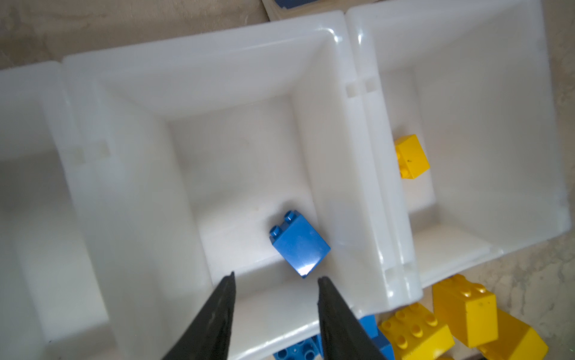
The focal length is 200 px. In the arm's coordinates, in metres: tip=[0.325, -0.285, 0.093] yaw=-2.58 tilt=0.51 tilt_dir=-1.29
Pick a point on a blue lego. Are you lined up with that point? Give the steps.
Blue lego: at (296, 239)
Spot straight below the gripper: (261, 242)
Offset right in the image ~ 0.026 m
Offset up in the image ~ 0.005 m
Image right, in the arm's axes = (cos(yaw), sin(yaw)) = (cos(-2.58), sin(-2.58)) = (-0.846, -0.533)
Image up, in the arm's axes = (-sin(yaw), cos(yaw)) = (0.533, -0.846)
Move = offset right * image right + offset up * image up = 0.026 * (-0.846, -0.533) + 0.005 * (0.533, -0.846) = (-0.019, -0.018) m
Target = tip + move = (0.325, -0.285) + (-0.019, -0.018) = (0.306, -0.303) m
Length of the move = sqrt((-0.019)**2 + (-0.018)**2) = 0.026 m
Lined up (within 0.02 m)? 0.026 >= 0.02, so no
